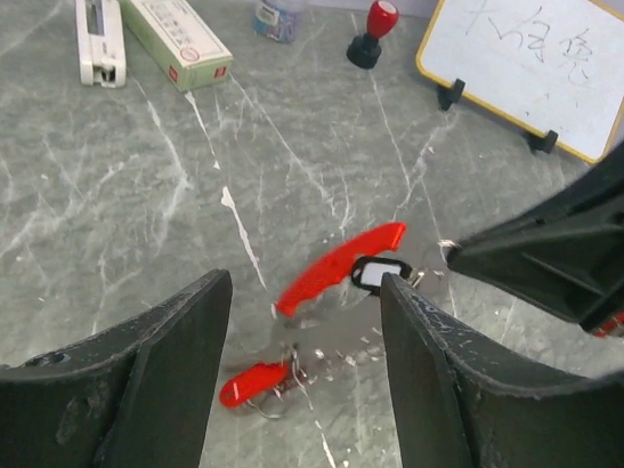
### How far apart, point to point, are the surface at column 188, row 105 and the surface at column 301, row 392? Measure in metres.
0.280

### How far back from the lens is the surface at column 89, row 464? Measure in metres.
0.068

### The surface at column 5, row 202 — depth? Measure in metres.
0.317

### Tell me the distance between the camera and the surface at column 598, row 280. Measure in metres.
0.232

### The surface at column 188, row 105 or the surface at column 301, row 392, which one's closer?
surface at column 301, row 392

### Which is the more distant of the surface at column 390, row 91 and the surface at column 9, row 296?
surface at column 390, row 91

